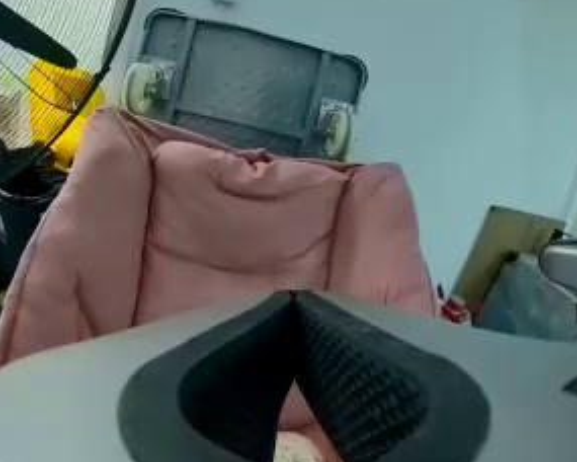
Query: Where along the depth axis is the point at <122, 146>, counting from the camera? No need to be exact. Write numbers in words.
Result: forty-eight centimetres
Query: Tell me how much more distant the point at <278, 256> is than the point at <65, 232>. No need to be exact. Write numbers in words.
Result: nineteen centimetres
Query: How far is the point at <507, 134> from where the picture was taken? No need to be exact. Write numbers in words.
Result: one hundred nineteen centimetres
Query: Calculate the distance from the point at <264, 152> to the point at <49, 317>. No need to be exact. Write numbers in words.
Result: forty-six centimetres
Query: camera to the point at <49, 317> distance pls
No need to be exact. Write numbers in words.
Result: thirty-six centimetres
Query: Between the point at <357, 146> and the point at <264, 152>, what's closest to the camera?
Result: the point at <264, 152>
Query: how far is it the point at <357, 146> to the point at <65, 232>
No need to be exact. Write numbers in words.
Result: one hundred one centimetres
